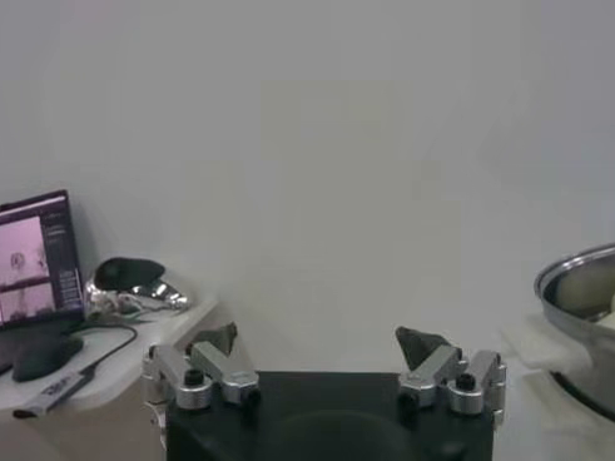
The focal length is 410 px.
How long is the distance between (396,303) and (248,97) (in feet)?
1.462

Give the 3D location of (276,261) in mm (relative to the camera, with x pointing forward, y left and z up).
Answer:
(750, 57, -56)

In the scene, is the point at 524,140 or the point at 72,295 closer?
the point at 524,140

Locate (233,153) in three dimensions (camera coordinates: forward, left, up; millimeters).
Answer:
(737, 133, 138)

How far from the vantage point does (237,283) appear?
766 mm

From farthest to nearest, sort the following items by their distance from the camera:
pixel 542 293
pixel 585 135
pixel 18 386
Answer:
pixel 585 135 → pixel 18 386 → pixel 542 293

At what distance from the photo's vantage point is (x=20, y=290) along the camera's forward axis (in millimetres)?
796

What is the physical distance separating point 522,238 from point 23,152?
942 mm

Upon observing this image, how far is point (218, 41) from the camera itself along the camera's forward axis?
28.21 inches

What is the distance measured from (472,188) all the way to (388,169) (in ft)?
0.462

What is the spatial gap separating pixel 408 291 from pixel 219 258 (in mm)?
347

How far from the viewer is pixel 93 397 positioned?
44.5 centimetres

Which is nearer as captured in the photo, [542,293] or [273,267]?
[542,293]

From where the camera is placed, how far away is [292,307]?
0.757 meters

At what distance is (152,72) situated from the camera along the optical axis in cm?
74.1

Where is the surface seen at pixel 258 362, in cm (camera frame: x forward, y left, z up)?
(78.1, 9.3, -25.1)

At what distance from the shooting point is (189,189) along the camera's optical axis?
0.758m

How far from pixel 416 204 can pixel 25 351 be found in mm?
623

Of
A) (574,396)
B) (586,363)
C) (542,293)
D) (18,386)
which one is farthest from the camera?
(18,386)

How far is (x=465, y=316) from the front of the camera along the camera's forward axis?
0.712 metres

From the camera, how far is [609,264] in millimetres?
451

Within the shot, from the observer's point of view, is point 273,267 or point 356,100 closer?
point 356,100

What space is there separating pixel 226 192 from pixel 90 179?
0.274m
